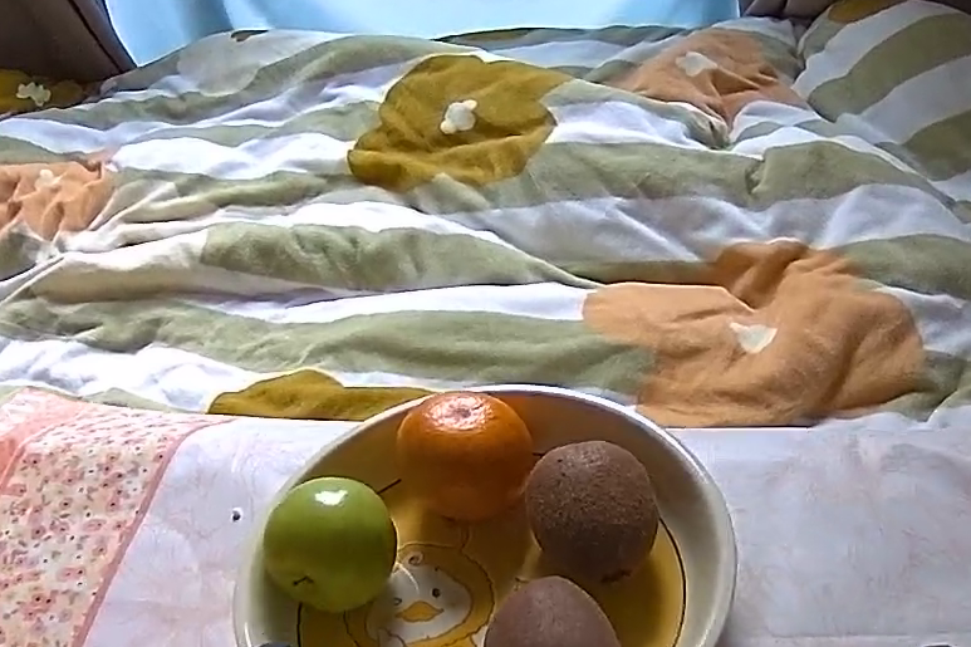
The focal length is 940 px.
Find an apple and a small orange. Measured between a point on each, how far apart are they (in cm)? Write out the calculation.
Apple: at (330, 535), depth: about 35.9 cm
Small orange: at (462, 445), depth: about 39.2 cm
Offset across the image: about 6.0 cm
Depth offset = 39.2 - 35.9 = 3.3 cm
Distance = sqrt(offset across the image^2 + depth offset^2) = sqrt(6.0^2 + 3.3^2) = 6.8 cm
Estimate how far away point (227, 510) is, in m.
0.442
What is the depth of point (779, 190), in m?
0.890
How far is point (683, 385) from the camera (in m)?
0.739
